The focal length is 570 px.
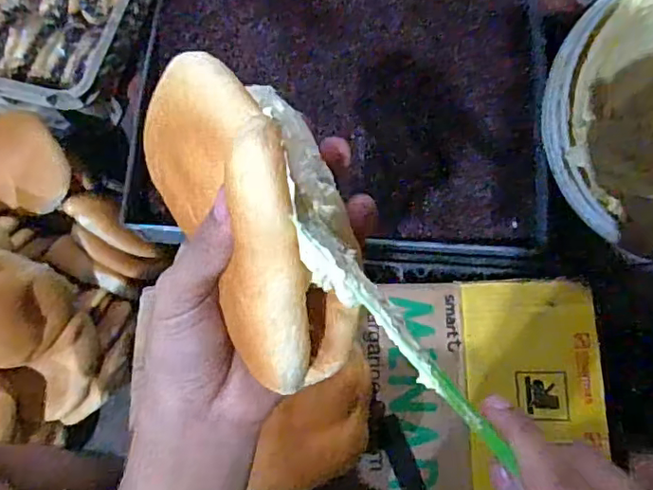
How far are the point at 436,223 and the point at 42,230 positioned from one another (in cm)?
61.0

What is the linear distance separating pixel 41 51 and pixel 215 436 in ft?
3.094

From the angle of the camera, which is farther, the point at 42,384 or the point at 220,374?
the point at 42,384

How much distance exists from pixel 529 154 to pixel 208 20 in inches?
16.58

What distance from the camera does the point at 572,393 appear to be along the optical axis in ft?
1.796

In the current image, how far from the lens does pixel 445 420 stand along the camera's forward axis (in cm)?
57.5

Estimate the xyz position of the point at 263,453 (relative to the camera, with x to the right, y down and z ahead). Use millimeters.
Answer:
(-55, 182, 502)

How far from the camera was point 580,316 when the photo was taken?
561mm

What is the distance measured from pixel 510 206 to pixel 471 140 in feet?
0.289

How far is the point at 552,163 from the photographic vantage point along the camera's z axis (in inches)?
24.90

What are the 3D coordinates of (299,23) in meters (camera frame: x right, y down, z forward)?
(-0.032, -0.270, 0.682)

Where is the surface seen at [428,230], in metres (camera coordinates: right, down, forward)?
(0.117, -0.016, 0.644)

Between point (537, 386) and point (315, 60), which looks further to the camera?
point (315, 60)

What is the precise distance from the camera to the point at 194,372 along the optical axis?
23.4 cm

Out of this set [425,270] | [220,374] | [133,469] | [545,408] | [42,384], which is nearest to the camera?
[220,374]

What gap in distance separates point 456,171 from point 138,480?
494 millimetres

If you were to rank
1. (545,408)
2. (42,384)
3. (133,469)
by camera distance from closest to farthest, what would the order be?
(133,469)
(545,408)
(42,384)

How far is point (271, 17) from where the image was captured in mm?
684

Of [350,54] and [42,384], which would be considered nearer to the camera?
[350,54]

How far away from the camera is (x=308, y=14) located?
686 mm

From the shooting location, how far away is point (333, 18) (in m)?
0.683

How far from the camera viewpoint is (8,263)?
684mm

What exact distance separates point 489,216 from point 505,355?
0.534ft
